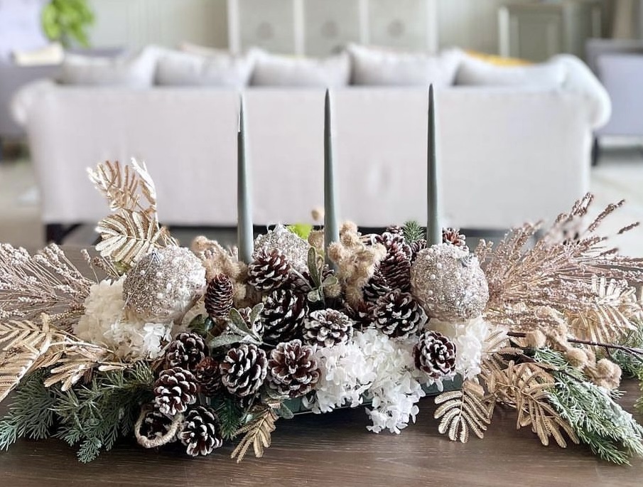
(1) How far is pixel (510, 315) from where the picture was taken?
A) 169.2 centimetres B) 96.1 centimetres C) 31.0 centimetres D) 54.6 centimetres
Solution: A
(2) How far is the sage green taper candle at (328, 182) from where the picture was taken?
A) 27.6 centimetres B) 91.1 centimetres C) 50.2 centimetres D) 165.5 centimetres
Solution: D
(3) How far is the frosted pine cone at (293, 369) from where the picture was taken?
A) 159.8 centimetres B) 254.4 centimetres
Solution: A
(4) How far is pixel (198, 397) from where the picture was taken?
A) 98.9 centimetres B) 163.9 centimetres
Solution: B
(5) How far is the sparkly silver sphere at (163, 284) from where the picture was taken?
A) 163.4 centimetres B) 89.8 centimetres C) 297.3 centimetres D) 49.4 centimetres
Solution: A
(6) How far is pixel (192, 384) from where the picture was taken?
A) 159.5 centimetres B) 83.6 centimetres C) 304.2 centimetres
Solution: A
